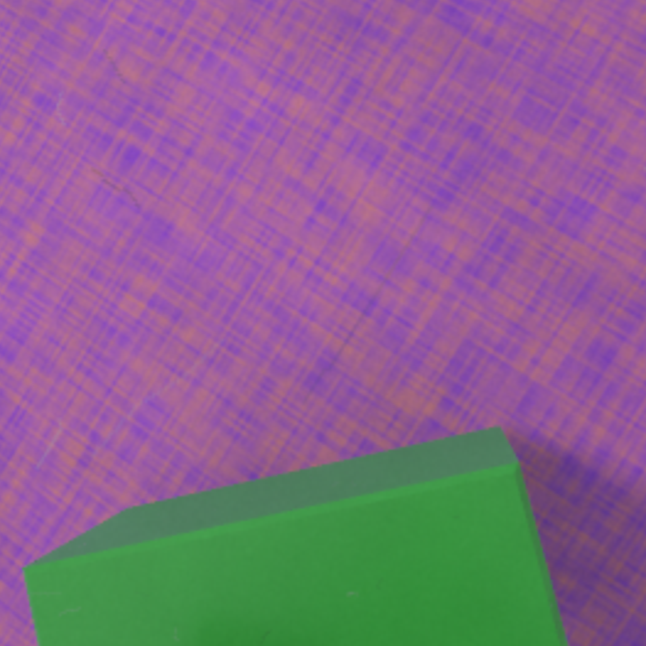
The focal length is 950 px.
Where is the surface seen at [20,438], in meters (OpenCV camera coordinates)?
(-0.058, 0.022, 0.179)

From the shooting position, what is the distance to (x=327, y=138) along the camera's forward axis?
0.17 m

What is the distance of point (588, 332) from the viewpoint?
0.17 m

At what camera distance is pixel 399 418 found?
0.17 meters

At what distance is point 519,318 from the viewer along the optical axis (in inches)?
6.59

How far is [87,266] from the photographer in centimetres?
17.8

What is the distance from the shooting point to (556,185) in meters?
0.17

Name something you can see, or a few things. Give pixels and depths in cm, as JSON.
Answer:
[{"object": "block", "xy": [313, 590], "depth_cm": 12.5}]

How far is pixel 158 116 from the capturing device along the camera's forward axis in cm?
17.6

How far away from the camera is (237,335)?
174mm
